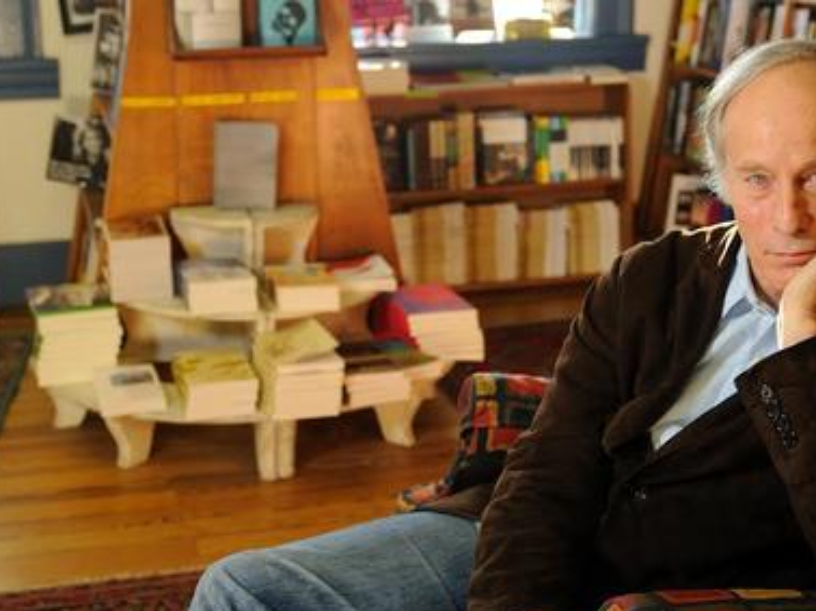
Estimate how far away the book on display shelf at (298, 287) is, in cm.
335.4
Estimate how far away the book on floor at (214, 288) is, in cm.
332.2
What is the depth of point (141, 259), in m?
3.375
